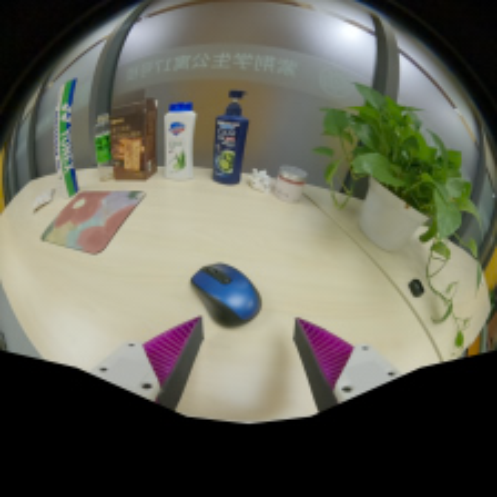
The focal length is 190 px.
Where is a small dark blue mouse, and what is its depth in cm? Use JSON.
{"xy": [229, 296], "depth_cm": 20.3}
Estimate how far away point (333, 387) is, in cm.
6.4
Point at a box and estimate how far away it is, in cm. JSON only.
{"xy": [134, 127], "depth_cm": 33.7}
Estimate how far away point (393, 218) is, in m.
0.32
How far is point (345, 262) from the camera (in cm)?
32.1
